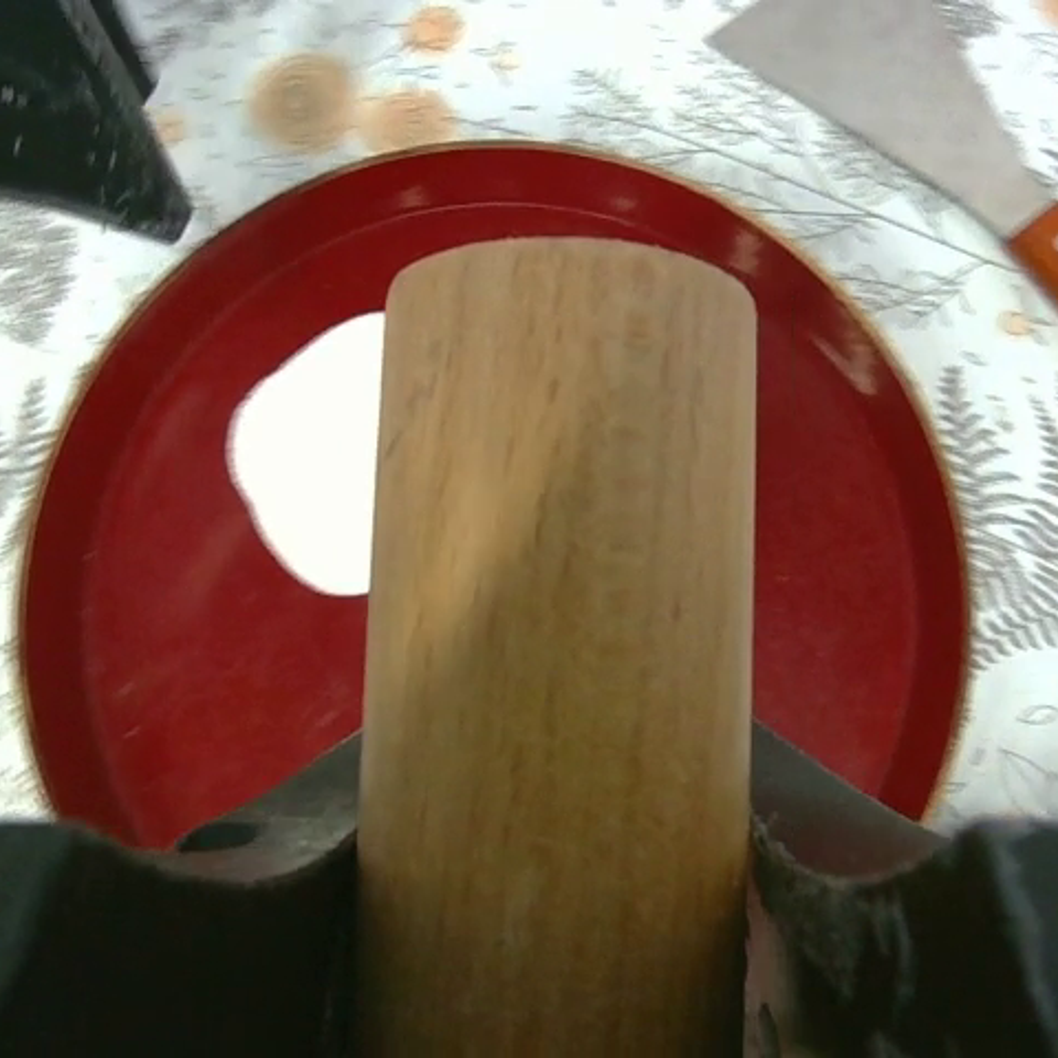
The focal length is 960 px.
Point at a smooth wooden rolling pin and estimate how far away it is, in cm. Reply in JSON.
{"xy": [565, 490], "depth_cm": 7.9}
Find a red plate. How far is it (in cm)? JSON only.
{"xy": [188, 660], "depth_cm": 32.3}
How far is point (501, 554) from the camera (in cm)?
7.9
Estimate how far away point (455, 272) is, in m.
0.09
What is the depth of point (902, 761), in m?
0.30
